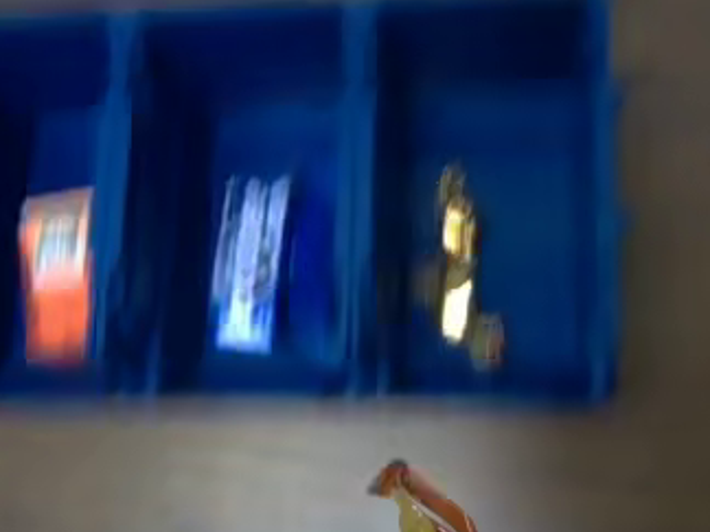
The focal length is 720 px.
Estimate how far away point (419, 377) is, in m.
0.328
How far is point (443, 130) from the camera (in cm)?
35.9
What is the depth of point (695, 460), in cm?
32.5
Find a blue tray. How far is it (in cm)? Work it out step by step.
Location: (250, 366)
Opposite edges: (242, 5), (242, 395)
Size in the image = 395 - 5 = 390 px
True size ≈ 16.6 cm
Depth = focal length × true size / size in the image = 720 × 16.6 / 390 = 30.6 cm
